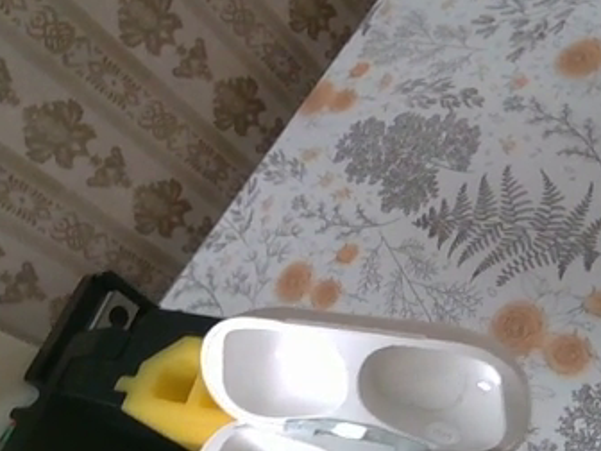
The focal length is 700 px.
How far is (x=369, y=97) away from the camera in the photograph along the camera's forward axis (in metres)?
0.689

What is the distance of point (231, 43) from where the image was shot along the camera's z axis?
764 mm

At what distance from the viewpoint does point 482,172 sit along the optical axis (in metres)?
0.555

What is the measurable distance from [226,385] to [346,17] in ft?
2.514

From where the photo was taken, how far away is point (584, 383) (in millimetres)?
419

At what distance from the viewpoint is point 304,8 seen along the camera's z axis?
80.3 cm

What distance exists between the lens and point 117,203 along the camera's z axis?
0.742 meters

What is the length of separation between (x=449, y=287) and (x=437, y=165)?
12.0 centimetres

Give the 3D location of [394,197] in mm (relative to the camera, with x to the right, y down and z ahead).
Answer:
(82, -24, 599)

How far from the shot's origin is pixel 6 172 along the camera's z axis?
0.669 metres

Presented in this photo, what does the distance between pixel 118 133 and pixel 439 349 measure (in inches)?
25.67

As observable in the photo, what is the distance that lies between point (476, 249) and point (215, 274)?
27.5 cm

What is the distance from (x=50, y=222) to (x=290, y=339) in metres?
0.631

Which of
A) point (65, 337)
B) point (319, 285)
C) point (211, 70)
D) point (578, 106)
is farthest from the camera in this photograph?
point (211, 70)

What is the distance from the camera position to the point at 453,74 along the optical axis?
635 millimetres

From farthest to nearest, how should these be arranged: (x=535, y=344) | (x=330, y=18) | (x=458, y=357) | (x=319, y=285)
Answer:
(x=330, y=18) > (x=319, y=285) > (x=535, y=344) > (x=458, y=357)

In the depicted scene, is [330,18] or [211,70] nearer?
[211,70]

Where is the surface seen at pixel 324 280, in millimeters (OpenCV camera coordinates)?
(22, 47, 598)

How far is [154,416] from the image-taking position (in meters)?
0.152

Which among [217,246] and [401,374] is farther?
[217,246]

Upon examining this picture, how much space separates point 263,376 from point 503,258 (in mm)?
405

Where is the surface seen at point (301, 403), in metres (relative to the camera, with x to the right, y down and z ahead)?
(0.000, 0.032, 0.125)

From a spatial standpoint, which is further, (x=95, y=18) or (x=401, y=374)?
(x=95, y=18)
